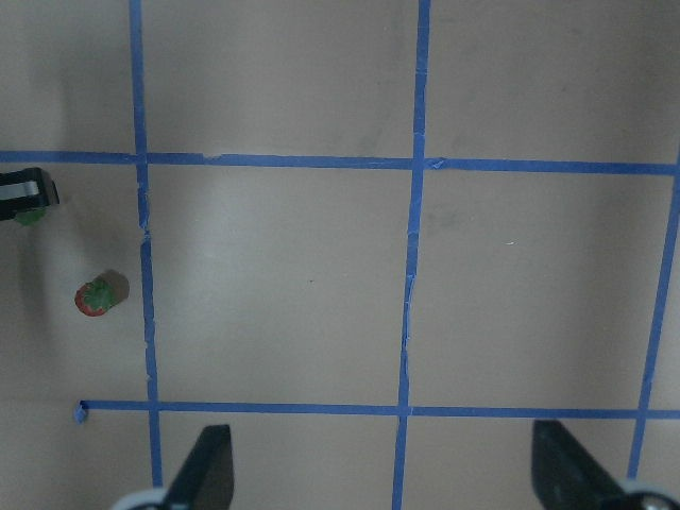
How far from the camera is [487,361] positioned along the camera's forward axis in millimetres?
475

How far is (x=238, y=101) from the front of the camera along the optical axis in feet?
1.402

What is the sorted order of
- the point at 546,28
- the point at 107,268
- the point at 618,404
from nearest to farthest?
1. the point at 546,28
2. the point at 107,268
3. the point at 618,404

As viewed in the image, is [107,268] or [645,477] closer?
[107,268]

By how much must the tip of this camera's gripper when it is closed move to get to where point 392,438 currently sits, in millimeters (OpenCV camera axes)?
(38, 122, 329)

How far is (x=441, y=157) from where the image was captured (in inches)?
17.24

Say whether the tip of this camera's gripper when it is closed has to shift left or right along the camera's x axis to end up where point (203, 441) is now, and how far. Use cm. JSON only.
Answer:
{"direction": "left", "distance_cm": 5.0}

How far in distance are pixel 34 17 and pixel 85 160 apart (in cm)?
12.4

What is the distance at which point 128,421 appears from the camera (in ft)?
1.586

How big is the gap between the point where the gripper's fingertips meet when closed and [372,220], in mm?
302

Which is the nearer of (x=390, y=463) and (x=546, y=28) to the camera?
(x=546, y=28)

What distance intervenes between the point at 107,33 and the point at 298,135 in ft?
0.591

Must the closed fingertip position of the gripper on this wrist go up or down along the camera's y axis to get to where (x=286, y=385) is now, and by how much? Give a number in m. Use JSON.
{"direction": "down", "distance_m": 0.066}

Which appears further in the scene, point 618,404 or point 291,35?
point 618,404

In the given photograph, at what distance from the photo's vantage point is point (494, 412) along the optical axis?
1.592ft

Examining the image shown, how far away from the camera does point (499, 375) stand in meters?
0.478

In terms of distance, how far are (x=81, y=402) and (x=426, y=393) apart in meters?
0.336

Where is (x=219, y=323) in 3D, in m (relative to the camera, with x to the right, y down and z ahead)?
(-0.115, 0.063, 0.465)

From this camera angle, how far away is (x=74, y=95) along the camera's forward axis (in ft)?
1.396

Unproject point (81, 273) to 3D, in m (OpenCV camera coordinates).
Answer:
(-0.240, 0.015, 0.455)

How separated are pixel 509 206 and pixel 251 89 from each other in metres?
0.251

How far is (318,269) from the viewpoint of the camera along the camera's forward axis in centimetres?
45.6

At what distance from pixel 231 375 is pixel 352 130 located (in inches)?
10.11

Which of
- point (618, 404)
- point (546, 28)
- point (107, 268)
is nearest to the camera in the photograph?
point (546, 28)

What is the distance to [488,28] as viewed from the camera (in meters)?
0.417

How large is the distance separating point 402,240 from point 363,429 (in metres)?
0.192

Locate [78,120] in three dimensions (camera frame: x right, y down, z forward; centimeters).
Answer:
(-22.9, -11.9, 42.9)
